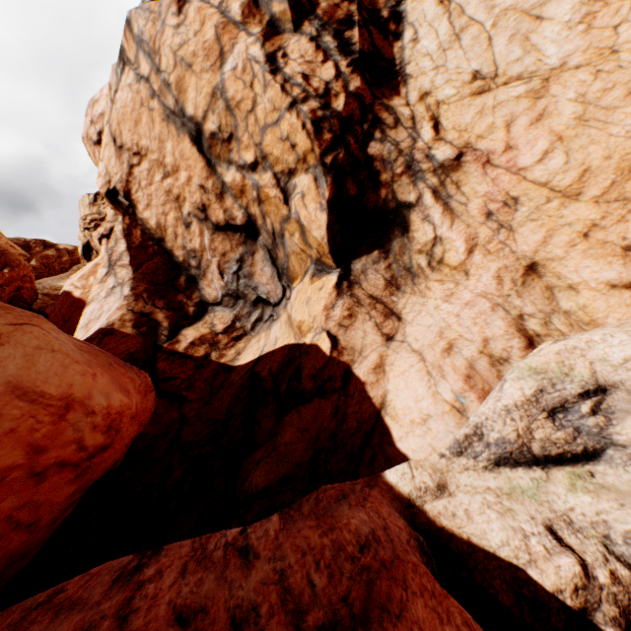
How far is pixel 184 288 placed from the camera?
15242mm

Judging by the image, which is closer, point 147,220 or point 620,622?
point 620,622

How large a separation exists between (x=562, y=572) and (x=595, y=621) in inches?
22.8

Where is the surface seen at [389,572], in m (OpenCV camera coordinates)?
(0.84, 2.88, 3.54)

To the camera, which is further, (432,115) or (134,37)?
(134,37)

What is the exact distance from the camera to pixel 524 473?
5.23 m

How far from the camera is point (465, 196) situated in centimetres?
1004

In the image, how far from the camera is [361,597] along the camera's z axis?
127 inches

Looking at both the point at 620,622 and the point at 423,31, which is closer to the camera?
the point at 620,622

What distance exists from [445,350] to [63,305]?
2020 centimetres

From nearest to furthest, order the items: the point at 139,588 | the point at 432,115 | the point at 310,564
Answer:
the point at 310,564
the point at 139,588
the point at 432,115

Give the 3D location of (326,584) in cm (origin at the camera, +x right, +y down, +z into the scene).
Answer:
(12, 291, 342)

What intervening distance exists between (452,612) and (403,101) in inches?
545

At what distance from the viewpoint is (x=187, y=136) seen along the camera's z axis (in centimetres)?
1355

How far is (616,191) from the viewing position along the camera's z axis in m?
8.15

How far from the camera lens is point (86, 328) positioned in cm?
1395

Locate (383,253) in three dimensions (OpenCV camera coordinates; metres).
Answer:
(2.44, -2.23, 11.41)

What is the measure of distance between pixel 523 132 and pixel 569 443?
9.18 meters

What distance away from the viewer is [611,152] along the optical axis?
27.9 ft

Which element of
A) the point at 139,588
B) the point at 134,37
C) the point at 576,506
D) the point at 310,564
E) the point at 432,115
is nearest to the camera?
the point at 310,564

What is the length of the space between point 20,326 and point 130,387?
2.20m

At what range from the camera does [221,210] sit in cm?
1380

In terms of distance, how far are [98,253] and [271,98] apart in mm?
41819
